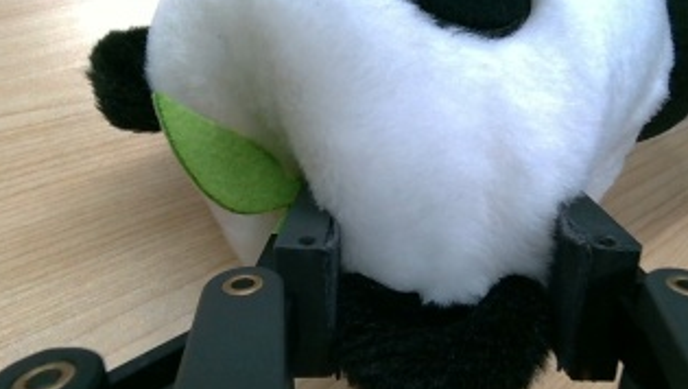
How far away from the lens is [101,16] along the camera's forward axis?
0.203 meters

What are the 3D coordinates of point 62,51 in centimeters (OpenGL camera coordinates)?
(-10.6, 5.4, -18.9)

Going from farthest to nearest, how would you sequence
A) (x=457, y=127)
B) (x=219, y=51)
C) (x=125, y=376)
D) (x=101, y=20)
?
(x=101, y=20), (x=219, y=51), (x=457, y=127), (x=125, y=376)

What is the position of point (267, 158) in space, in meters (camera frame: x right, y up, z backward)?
(-0.019, 0.009, -0.123)

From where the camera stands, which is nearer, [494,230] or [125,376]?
[125,376]

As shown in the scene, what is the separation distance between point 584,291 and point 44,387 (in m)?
0.076

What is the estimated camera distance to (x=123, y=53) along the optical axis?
0.386 ft

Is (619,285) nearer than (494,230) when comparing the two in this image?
Yes

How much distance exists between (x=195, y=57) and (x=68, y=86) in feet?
0.298

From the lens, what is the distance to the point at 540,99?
0.089 metres

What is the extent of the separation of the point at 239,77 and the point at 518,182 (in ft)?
0.217

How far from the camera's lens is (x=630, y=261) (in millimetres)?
70

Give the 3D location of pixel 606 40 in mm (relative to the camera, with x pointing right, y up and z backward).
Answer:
(52, 31, -90)

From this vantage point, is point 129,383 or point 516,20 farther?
point 516,20

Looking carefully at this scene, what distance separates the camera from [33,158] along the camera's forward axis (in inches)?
6.31

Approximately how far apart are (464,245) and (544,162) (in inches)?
0.89

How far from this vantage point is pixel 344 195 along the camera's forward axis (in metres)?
0.088

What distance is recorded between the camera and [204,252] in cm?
15.0

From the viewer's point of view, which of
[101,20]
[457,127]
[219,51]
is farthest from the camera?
[101,20]

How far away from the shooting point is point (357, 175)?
3.68 inches

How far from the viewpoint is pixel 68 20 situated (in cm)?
19.9

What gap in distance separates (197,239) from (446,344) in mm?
98

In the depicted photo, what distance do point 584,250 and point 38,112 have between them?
0.177 metres
